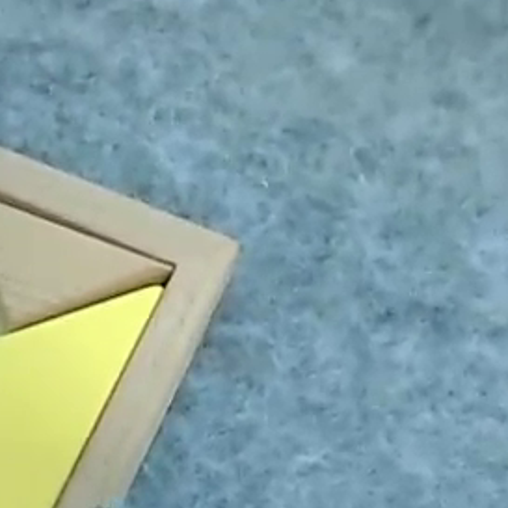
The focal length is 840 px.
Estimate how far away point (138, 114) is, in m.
0.189
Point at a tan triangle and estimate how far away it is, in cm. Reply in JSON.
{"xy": [51, 270], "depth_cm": 16.6}
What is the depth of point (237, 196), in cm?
18.2
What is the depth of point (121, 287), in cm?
16.5
